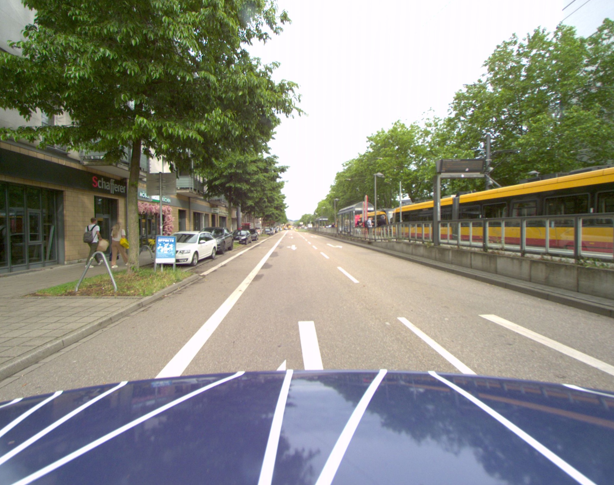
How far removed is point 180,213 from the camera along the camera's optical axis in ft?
74.6

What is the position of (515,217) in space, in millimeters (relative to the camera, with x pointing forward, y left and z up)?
(14620, -10424, 1268)

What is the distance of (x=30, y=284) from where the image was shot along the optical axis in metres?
7.55

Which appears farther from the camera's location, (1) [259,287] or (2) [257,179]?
(2) [257,179]

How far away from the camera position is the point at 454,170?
10.4 metres

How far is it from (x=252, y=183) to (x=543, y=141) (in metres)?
26.2

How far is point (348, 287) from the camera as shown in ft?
25.2

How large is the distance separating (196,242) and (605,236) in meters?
15.5

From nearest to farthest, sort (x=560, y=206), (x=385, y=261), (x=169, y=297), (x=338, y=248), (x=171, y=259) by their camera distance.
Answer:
(x=169, y=297) → (x=171, y=259) → (x=385, y=261) → (x=560, y=206) → (x=338, y=248)

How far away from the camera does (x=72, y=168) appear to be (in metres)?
10.7

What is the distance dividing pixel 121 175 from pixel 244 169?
8.58 meters

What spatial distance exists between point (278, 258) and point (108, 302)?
31.2 feet

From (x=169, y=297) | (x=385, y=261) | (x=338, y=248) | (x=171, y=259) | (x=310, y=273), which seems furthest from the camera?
(x=338, y=248)

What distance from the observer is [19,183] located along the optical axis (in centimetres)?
848

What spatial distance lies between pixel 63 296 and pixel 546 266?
10894 millimetres

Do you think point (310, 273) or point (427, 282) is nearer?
point (427, 282)

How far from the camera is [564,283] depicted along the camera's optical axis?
5681 millimetres

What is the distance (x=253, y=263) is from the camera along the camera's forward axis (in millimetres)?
13226

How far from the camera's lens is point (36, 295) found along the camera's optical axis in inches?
256

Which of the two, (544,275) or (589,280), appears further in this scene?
(544,275)

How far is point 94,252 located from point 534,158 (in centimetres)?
3442

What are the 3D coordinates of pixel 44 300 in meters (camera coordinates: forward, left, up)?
(5.98, 5.99, -1.32)

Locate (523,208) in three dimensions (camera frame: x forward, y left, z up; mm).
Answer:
(16860, -12512, 2000)
